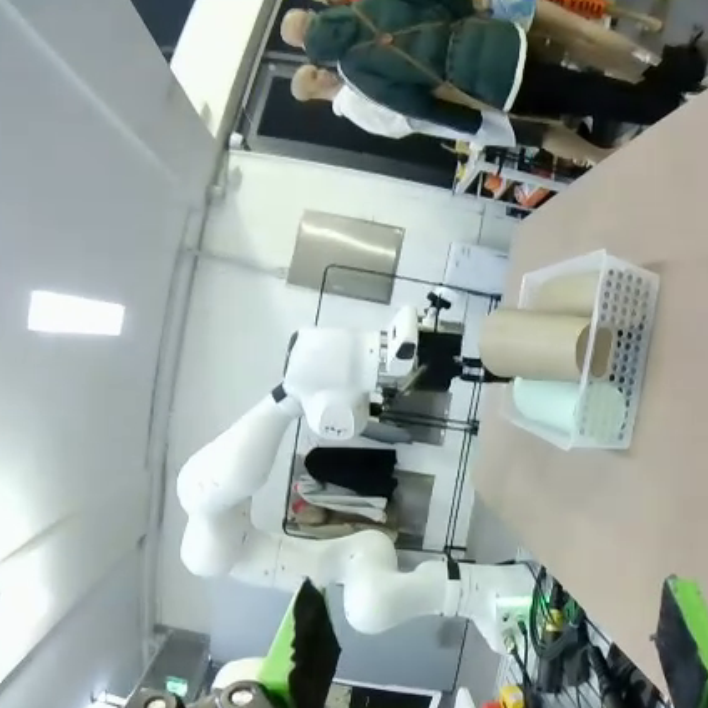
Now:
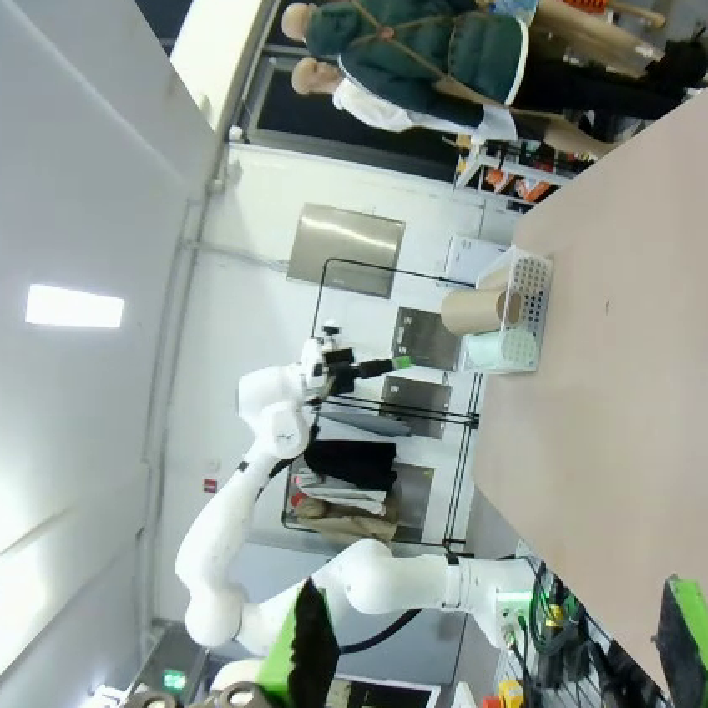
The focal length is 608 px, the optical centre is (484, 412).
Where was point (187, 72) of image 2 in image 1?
[187, 79]
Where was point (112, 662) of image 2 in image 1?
[114, 668]
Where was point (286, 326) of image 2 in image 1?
[287, 333]
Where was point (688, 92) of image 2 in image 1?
[685, 96]
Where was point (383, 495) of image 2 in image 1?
[384, 502]
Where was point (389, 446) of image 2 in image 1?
[390, 453]
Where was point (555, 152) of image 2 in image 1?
[553, 158]
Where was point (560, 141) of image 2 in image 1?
[558, 146]
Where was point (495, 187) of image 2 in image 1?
[493, 194]
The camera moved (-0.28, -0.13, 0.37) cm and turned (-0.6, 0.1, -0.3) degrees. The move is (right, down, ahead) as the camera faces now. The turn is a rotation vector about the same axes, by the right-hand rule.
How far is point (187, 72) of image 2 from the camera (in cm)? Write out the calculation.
Same point in image 1: (187, 79)
Lens distortion: too large to triangulate
Depth by eye ≈ 342.1 cm
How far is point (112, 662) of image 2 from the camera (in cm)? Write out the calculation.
Same point in image 1: (114, 668)
Lens distortion: too large to triangulate
Depth by eye ≈ 334.3 cm
